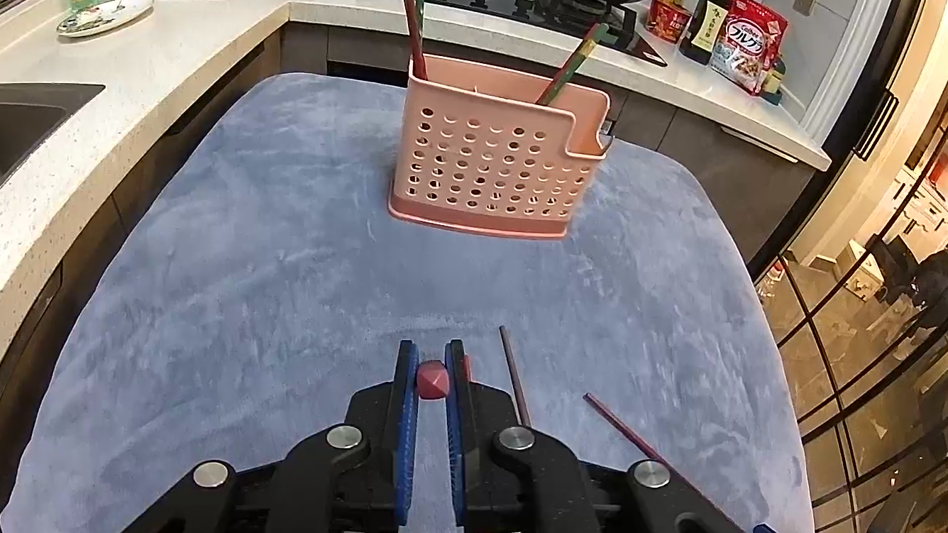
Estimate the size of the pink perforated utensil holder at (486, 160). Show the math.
True span ≈ 15.8 cm
Opposite edges: (488, 234), (513, 70)
Apparent span = √((513 − 488)² + (234 − 70)²) = 166 px
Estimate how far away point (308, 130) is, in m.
0.493
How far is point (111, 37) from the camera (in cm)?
52.4
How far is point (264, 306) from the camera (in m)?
0.322
